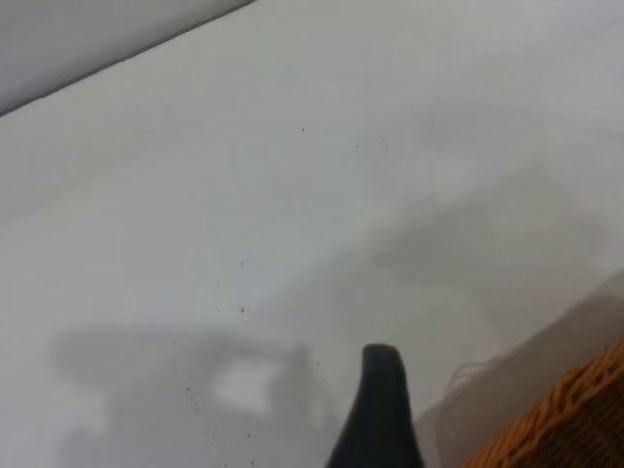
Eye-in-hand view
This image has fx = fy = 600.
Estimate the distance between the camera and the point at (520, 138). No need to be exact.
Answer:
0.45 metres.
Not the pixel distance, the real one: how far is the point at (98, 411) from the point at (358, 369)? No need to be exact.
Answer:
0.16 metres.
Which would the camera see as farther away: the point at (373, 399) or the point at (394, 328)?
Answer:
The point at (394, 328).
Let me know whether the point at (358, 369) is farther from the camera than 0.2 metres.
Answer:
Yes.
How far into the scene is the point at (179, 234), counting from the camera? No need to be exact.
Answer:
0.39 metres.
